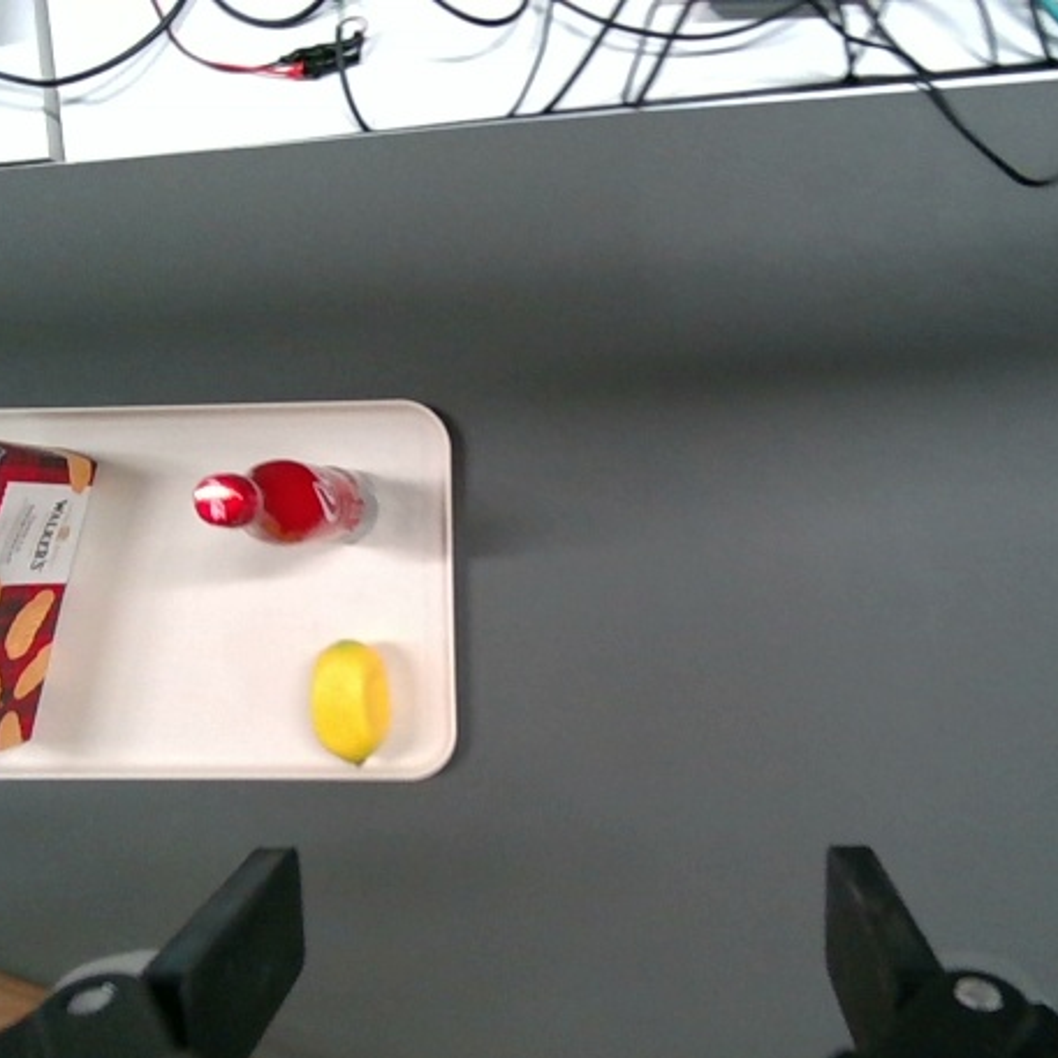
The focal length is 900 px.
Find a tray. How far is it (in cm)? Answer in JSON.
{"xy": [184, 603], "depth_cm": 65.0}
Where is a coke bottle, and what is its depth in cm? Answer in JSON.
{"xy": [281, 503], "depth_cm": 49.6}
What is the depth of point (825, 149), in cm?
62.7
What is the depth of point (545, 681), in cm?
64.1
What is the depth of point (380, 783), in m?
0.646
